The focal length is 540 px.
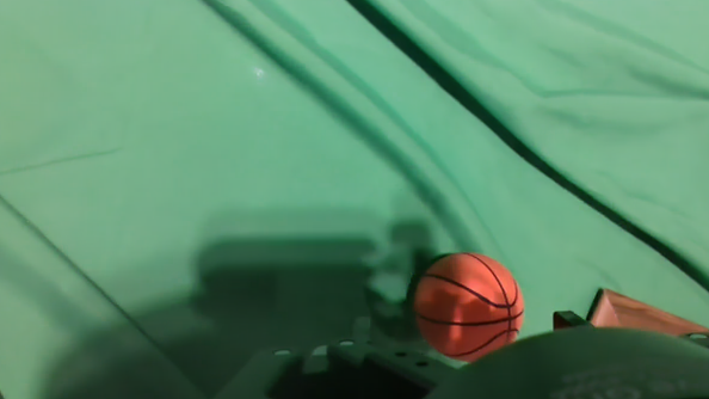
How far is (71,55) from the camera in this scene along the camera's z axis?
0.28m

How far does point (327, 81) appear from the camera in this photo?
0.30 m

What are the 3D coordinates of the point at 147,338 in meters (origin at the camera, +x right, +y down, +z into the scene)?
(-0.110, 0.074, 0.292)

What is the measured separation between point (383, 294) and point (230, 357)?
0.305 ft

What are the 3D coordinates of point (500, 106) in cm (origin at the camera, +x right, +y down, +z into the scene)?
(8.3, -5.2, 30.3)

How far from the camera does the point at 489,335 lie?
27.8 cm

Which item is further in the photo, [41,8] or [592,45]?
[592,45]

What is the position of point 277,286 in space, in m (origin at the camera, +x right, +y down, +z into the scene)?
(-0.043, 0.049, 0.305)

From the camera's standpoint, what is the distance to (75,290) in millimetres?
282

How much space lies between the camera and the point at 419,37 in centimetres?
29.6

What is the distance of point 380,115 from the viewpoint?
0.31 meters

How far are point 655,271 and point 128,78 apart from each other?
0.35m

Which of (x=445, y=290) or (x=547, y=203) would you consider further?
(x=547, y=203)

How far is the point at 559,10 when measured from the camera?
32.5 centimetres

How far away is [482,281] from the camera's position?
0.28 meters

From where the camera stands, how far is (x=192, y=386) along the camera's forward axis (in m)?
0.30

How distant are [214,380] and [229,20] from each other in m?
0.20

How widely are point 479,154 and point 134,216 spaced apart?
0.20 meters

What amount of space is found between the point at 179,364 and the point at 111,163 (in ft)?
0.37

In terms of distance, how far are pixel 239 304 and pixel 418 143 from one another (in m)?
0.14
